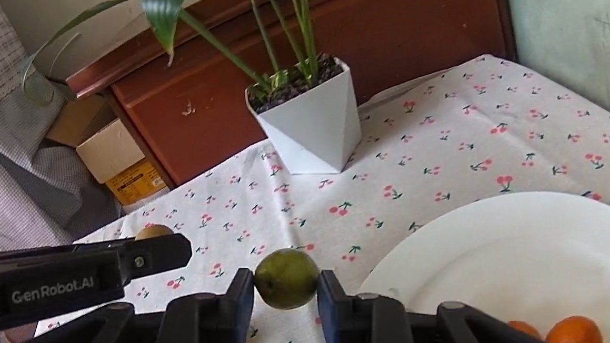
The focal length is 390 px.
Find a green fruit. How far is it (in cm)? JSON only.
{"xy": [287, 275], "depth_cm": 14.2}
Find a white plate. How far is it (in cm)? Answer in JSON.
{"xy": [541, 259], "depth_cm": 18.9}
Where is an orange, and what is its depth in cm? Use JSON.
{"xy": [576, 334], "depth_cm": 12.6}
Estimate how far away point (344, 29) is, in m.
0.368
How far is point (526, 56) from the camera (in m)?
0.390
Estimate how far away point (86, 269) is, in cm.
12.6
